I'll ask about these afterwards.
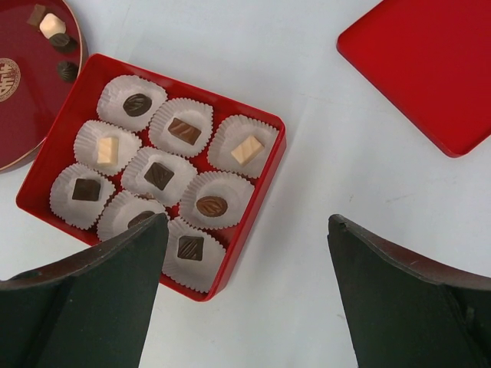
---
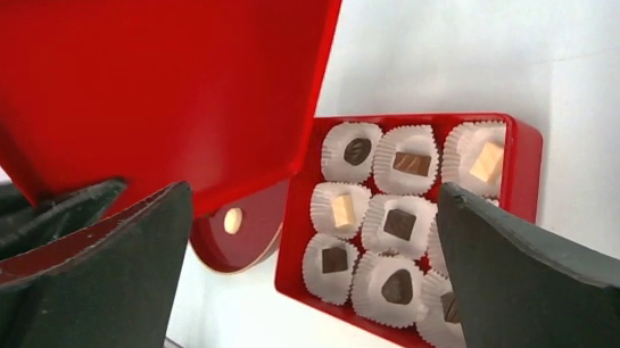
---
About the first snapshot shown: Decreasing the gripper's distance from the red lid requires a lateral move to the left.
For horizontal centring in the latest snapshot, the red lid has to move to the right.
